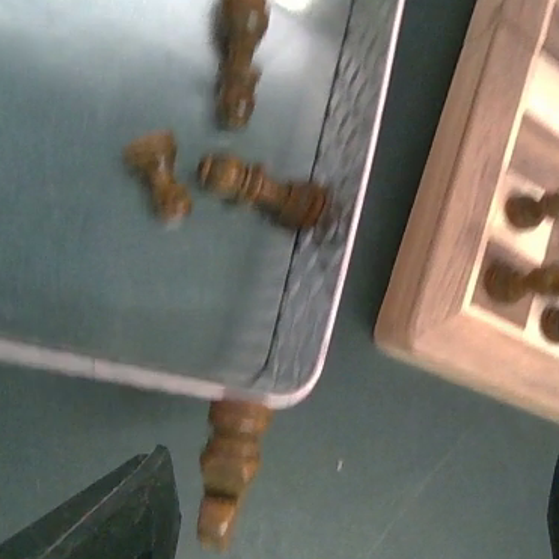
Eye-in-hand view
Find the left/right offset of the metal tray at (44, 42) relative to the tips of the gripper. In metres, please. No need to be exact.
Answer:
0.10 metres left, approximately.
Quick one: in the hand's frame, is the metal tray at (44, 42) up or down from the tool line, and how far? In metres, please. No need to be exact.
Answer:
Move the gripper 0.06 metres up.
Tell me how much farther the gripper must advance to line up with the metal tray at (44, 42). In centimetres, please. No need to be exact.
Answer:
Roughly 12 centimetres ahead of the tips.
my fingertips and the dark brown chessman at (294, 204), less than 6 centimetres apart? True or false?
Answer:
False
